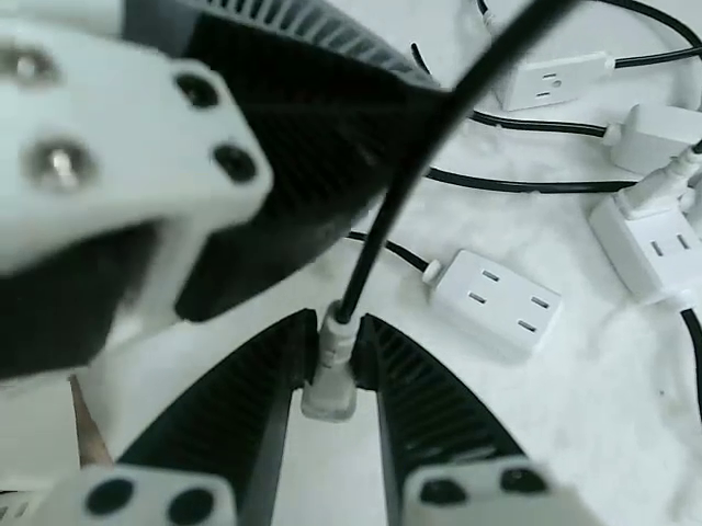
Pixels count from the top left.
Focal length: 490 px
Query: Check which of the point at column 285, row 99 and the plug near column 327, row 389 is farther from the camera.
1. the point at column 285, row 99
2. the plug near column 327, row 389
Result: 2. the plug near column 327, row 389
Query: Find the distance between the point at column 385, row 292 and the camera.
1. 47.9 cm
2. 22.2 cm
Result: 2. 22.2 cm
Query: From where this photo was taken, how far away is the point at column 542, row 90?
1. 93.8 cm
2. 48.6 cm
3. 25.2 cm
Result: 3. 25.2 cm
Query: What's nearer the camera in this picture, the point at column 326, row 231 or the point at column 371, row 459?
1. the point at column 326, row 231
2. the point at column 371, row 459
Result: 1. the point at column 326, row 231
